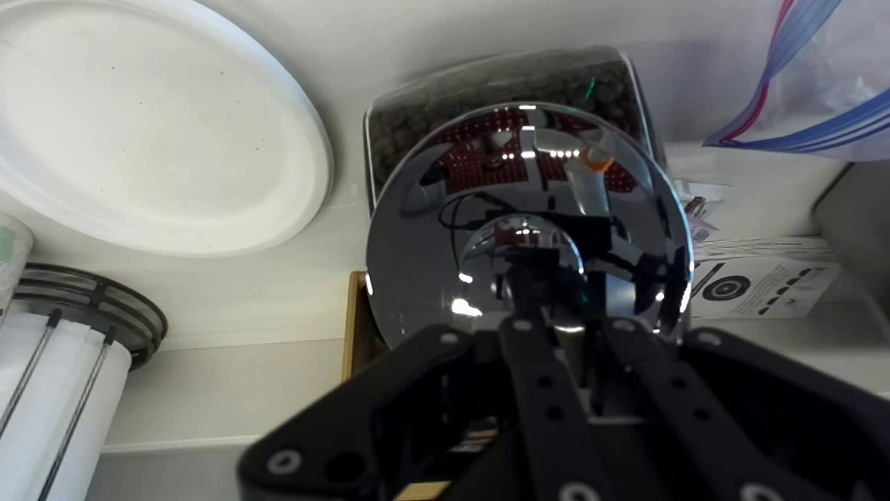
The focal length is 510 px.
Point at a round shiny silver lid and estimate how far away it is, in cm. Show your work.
Location: (526, 190)
Edges: (371, 227), (684, 217)
Size in pixels = sqrt((684 - 371)^2 + (227 - 217)^2) = 313 px
Real size: about 12.2 cm
Depth = focal length * real size / size in pixels = 510 * 12.2 / 313 = 19.9 cm
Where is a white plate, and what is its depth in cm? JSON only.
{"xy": [165, 148], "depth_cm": 33.8}
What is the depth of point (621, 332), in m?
0.12
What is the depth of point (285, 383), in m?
0.54
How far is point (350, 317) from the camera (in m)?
0.44
